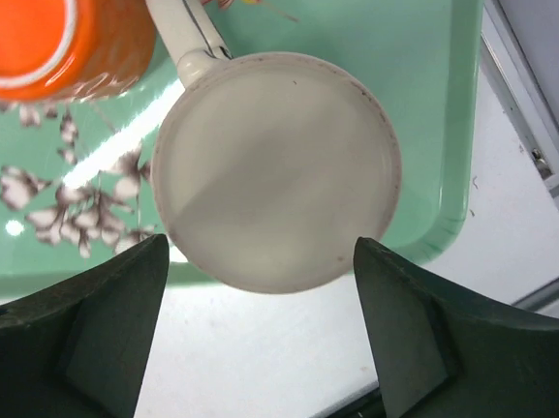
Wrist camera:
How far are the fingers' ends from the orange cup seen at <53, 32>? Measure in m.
Approximately 0.123 m.
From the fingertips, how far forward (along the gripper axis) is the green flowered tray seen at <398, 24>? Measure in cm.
About 15.2 cm.
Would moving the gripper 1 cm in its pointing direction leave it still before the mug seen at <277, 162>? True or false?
True.
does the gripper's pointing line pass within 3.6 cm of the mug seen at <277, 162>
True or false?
True.
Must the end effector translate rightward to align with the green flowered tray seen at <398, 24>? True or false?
True.
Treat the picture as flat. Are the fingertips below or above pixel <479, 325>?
Above.
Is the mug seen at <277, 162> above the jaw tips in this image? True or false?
True.
